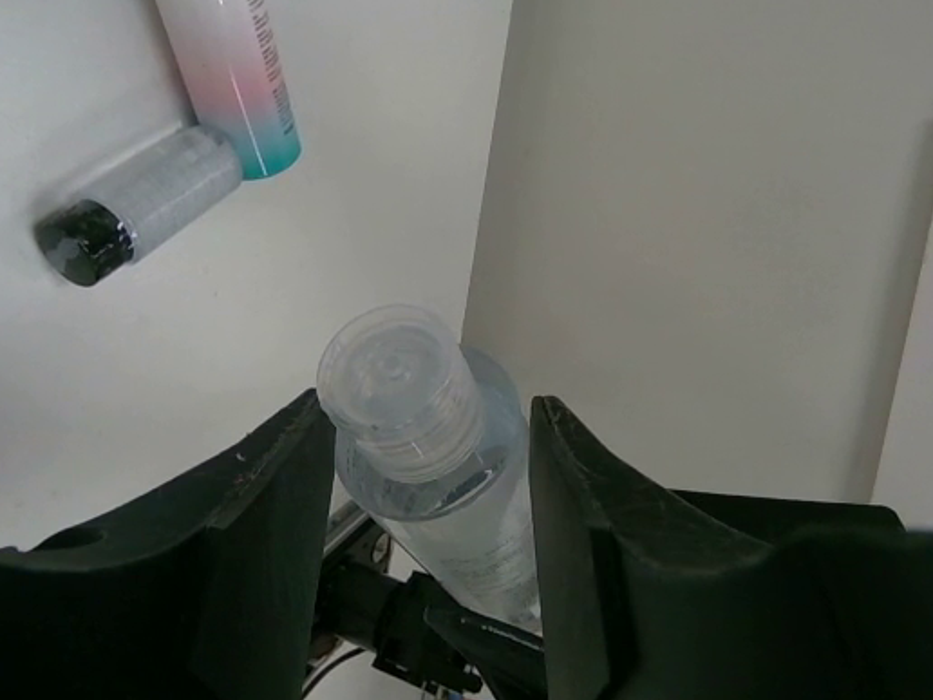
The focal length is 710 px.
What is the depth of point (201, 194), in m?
0.311
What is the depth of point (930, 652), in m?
0.030
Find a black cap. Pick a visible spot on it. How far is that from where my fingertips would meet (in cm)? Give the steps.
Where the fingertips would meet: pixel (429, 406), depth ≈ 14.9 cm
Black cap: pixel (84, 241), depth ≈ 26.7 cm
Ahead = object depth − fingertip depth = 26.7 − 14.9 = 11.8 cm
Right of the fingertips ≈ -13.6 cm
Down from the fingertips ≈ -4.9 cm
Straight-line distance = √(ahead² + right² + down²) = √(11.8² + (-13.6)² + (-4.9)²) = 18.7 cm
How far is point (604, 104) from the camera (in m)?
0.750
